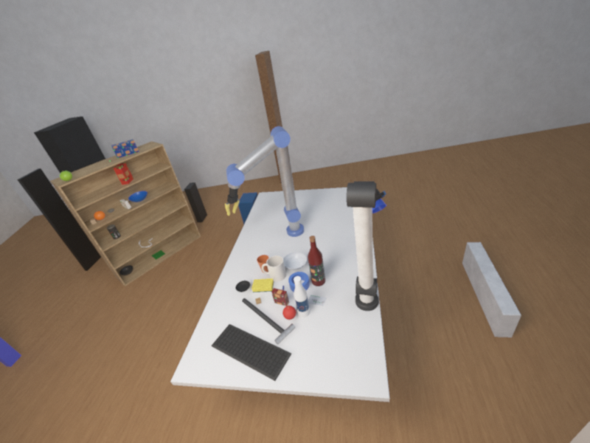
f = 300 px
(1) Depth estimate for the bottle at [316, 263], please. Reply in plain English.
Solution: The depth is 4.9 feet.
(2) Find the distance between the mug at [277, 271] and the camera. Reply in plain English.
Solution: 5.3 feet from the camera.
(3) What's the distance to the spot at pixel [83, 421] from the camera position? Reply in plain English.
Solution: I'd say 5.9 feet.
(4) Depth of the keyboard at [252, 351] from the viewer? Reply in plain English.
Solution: Somewhere near 4.3 feet.
